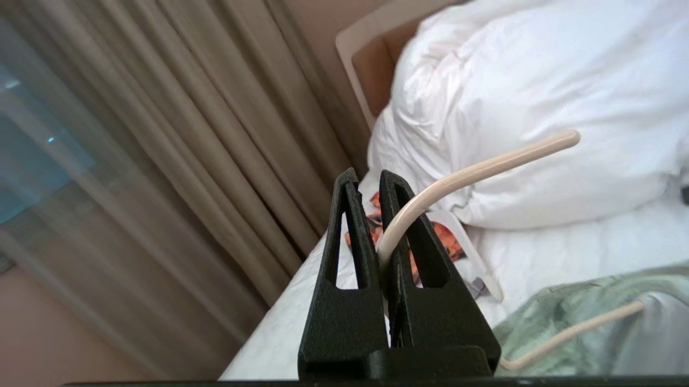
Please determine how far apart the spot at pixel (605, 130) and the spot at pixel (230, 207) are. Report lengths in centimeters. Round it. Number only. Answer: 140
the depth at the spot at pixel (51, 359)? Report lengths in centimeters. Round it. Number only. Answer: 117
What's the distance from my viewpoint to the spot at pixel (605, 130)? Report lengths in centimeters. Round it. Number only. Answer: 69
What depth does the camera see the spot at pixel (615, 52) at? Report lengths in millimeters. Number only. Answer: 714
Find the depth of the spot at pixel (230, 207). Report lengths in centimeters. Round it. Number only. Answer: 158
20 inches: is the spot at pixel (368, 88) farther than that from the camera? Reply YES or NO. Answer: YES
